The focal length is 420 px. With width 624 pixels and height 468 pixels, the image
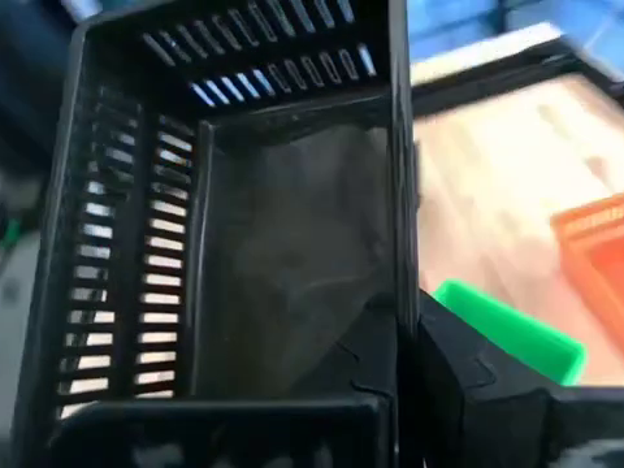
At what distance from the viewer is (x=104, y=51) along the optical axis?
17.8 centimetres

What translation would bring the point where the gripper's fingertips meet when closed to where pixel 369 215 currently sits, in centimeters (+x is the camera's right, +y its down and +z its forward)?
(0.1, -2.6, 6.3)

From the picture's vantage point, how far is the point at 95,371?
15.9 centimetres

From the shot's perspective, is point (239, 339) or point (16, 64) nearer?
point (239, 339)

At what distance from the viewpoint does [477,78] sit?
0.639 metres

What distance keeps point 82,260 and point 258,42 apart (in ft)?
0.351

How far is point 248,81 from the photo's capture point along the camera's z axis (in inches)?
7.54

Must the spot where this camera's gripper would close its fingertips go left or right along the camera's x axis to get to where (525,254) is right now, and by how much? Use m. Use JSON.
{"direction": "right", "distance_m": 0.199}

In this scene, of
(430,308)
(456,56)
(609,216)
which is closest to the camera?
(430,308)

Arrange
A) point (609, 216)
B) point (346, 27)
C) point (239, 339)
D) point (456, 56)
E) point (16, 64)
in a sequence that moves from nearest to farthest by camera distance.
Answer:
point (346, 27)
point (239, 339)
point (609, 216)
point (16, 64)
point (456, 56)

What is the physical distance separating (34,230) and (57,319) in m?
0.692

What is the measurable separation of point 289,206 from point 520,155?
1.424ft

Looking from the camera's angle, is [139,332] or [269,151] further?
[269,151]

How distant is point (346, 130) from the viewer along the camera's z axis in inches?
7.25

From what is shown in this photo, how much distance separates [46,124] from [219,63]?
1.703 feet

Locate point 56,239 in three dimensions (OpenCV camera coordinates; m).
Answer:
(-0.087, 0.002, 0.154)

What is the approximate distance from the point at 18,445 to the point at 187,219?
0.334 ft

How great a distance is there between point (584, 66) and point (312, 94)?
1.915 ft

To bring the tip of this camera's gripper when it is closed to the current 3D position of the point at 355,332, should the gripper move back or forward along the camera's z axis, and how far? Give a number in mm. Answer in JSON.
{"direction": "back", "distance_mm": 29}

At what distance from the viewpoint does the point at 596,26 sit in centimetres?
225.7

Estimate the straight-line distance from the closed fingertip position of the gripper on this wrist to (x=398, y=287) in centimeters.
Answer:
1.8

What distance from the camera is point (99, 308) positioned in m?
0.164

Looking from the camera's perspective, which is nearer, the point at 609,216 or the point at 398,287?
the point at 398,287

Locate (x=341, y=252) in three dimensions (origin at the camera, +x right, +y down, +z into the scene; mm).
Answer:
(13, 8, 172)

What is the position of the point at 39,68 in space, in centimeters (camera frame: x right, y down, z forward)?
(-32.8, -20.1, 54.6)

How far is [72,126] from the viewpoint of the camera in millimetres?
163

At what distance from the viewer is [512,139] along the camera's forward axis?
21.05 inches
